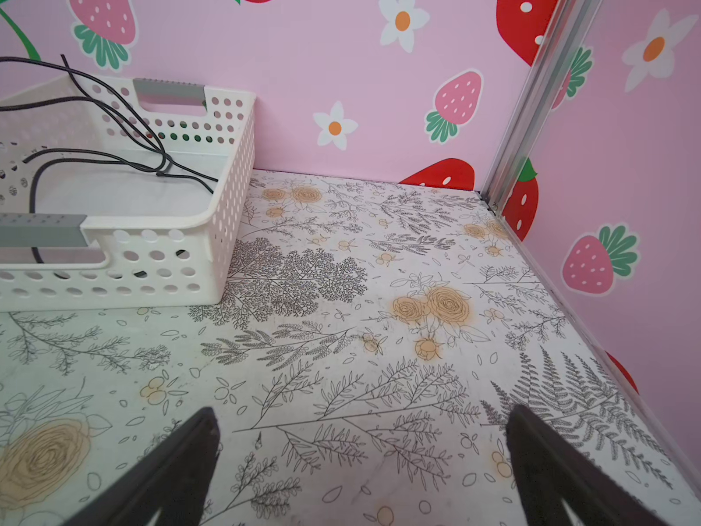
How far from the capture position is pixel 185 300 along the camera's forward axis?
227 mm

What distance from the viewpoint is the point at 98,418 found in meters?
0.17

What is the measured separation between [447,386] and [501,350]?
0.208ft

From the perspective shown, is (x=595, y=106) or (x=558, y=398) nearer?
(x=558, y=398)

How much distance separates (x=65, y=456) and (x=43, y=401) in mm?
39

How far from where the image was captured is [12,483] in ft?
0.50

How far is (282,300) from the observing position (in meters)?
0.25

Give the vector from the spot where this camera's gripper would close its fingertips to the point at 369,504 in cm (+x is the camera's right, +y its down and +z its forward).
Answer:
(0.7, 7.1, 6.3)

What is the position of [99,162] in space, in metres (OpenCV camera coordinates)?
(-0.295, -0.112, 0.358)

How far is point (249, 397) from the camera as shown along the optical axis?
0.19m

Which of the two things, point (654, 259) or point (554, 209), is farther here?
point (554, 209)

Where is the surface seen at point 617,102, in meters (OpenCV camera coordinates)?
(0.283, -0.159, 0.295)

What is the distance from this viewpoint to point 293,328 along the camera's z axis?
0.23m

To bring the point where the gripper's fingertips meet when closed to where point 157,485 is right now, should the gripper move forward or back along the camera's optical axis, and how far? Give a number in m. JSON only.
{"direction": "back", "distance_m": 0.025}

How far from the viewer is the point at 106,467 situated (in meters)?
0.16

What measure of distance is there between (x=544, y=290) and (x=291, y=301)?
0.26m

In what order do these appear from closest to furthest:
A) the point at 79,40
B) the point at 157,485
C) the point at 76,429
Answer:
the point at 157,485
the point at 76,429
the point at 79,40

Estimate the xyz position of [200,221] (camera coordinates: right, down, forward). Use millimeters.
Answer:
(-88, -23, 178)

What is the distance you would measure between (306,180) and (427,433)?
325 millimetres

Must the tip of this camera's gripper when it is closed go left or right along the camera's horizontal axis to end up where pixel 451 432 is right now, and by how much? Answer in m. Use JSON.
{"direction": "right", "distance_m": 0.062}

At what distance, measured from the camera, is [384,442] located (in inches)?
7.12

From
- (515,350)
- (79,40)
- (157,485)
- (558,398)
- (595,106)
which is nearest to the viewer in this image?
(157,485)

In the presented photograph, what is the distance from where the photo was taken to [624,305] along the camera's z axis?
11.16 inches

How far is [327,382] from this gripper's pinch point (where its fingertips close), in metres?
0.11

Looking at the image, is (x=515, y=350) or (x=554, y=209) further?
(x=554, y=209)

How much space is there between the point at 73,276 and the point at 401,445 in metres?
0.23

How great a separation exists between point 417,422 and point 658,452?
0.17 meters
